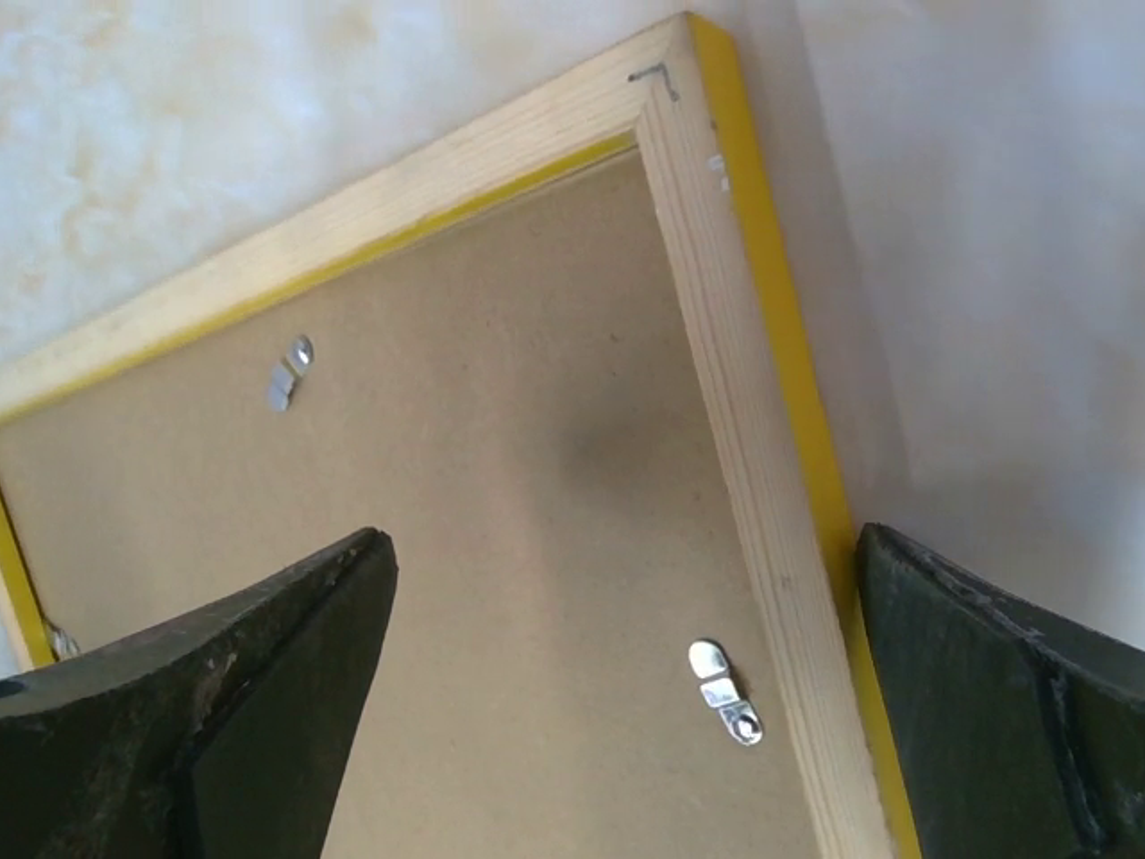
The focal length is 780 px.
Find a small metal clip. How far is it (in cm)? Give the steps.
Location: (703, 654)
Opposite edges: (695, 641), (751, 745)
Span in the image = √((751 − 695)² + (745 − 641)²) = 118 px
Actual span ≈ 2.6 cm
Distance = focal length × actual span ÷ span in the image = 780 × 2.6 ÷ 118 = 17.2 cm
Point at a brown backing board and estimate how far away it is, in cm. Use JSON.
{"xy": [494, 430], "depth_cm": 18.6}
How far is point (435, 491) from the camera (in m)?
0.20
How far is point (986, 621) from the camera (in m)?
0.10
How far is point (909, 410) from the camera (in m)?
0.14
